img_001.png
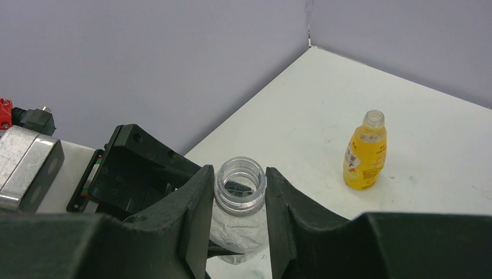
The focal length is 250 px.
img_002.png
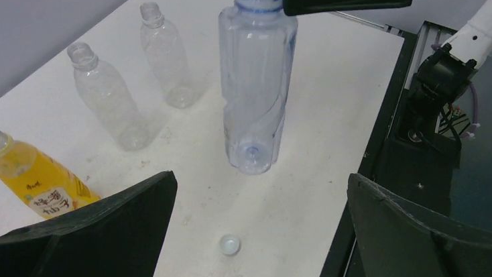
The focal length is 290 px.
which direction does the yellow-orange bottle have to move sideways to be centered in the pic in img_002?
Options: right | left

right

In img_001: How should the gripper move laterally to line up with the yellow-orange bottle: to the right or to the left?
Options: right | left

right

